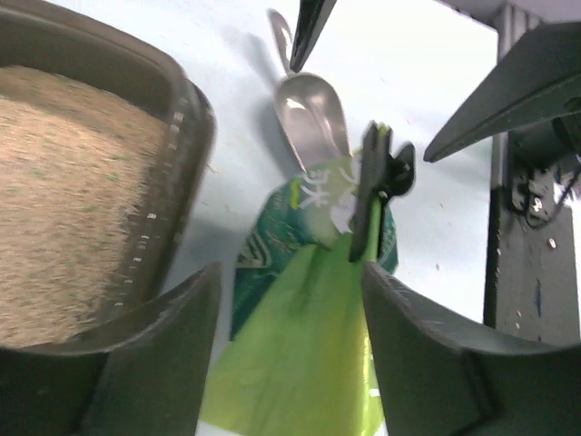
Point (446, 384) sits 6.6 centimetres from the camera.
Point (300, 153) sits 41.4 centimetres from the camera.
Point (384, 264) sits 29.2 centimetres from the camera.
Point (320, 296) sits 20.5 centimetres from the camera.
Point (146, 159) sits 36.7 centimetres from the camera.
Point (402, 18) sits 54.7 centimetres from the camera.
